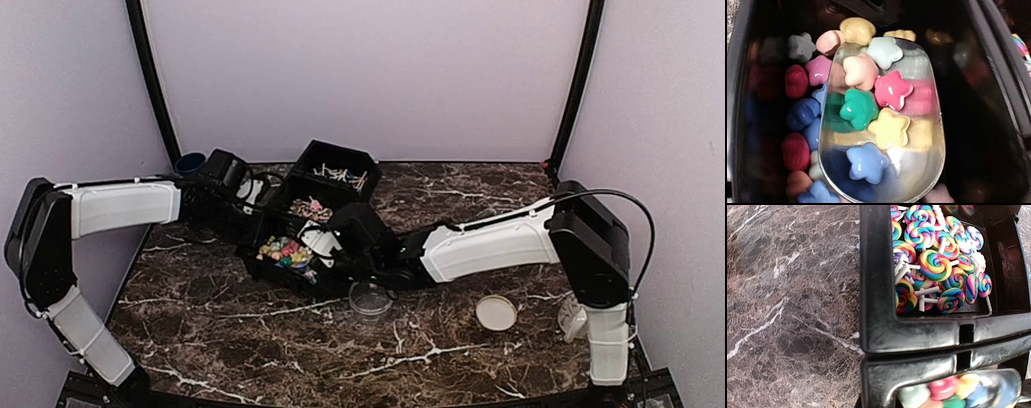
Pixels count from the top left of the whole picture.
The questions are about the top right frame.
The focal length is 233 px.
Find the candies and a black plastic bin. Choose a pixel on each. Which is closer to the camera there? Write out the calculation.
Candies: pixel (873, 108), depth ≈ 13.0 cm
Black plastic bin: pixel (728, 141), depth ≈ 6.5 cm
Depths: 6.5 < 13.0
Closer: black plastic bin
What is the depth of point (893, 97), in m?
0.133
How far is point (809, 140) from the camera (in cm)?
12.9
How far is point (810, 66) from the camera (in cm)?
15.3
